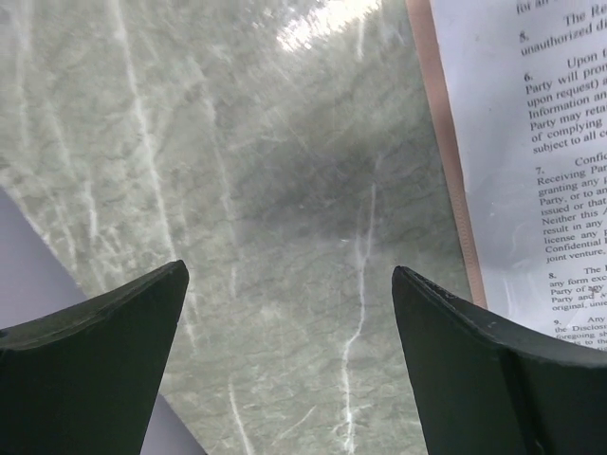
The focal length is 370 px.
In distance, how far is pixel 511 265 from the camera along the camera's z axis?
0.516 ft

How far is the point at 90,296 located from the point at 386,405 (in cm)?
19.8

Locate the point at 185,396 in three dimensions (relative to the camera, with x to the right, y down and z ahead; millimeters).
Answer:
(-84, 120, 265)

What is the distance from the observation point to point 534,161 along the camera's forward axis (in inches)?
5.36

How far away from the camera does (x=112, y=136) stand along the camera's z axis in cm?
17.9

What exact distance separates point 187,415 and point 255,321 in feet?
0.41

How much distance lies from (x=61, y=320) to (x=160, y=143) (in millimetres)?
107

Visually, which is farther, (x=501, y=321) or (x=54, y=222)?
(x=54, y=222)

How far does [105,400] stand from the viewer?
0.09 meters

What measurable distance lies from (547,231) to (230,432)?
24.6 cm

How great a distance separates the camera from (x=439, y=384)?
0.10 metres

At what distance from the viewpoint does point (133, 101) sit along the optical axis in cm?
16.7

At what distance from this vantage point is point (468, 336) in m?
0.08

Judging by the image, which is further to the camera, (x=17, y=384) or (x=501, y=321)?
(x=501, y=321)

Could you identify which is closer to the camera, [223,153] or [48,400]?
[48,400]

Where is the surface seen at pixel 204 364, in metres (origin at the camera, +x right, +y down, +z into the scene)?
(-0.064, 0.088, 0.242)

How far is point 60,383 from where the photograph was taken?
0.07 meters

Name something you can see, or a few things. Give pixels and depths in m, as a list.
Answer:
- sheet (545, 142): 0.132 m
